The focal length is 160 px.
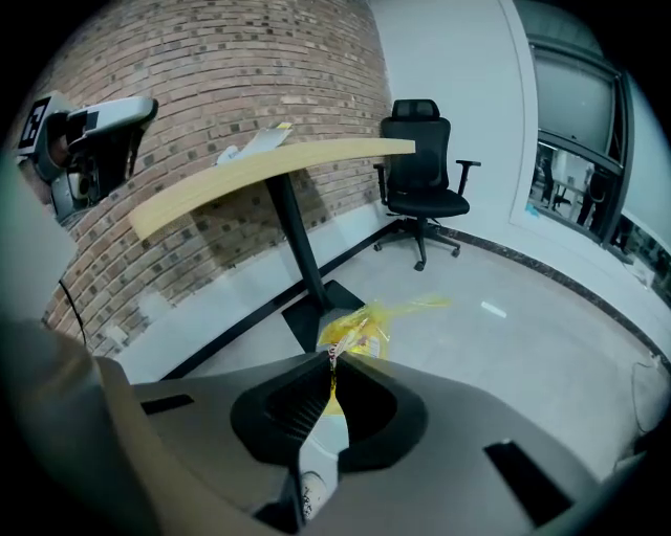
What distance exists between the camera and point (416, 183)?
1074 millimetres

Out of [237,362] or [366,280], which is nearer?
[237,362]

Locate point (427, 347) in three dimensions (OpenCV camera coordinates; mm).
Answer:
(414, 334, 621)

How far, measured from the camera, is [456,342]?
0.600 m

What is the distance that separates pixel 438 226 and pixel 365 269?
34.66 inches

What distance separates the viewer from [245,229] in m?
0.699

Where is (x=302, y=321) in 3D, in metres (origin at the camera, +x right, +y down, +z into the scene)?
(-0.179, 0.263, 0.827)

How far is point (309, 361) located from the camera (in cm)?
9.2

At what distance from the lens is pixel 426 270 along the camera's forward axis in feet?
3.295

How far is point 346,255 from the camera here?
121.6 centimetres

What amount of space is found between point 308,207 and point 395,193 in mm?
621

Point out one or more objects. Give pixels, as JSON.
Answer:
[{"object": "yellow wrapper", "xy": [362, 324]}]

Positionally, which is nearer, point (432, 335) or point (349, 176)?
point (432, 335)

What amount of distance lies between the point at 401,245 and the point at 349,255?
45.7 centimetres

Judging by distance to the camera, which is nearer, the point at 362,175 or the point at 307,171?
the point at 307,171

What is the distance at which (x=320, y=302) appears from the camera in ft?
2.505

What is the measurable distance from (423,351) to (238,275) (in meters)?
0.961

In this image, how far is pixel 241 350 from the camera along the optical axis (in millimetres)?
747
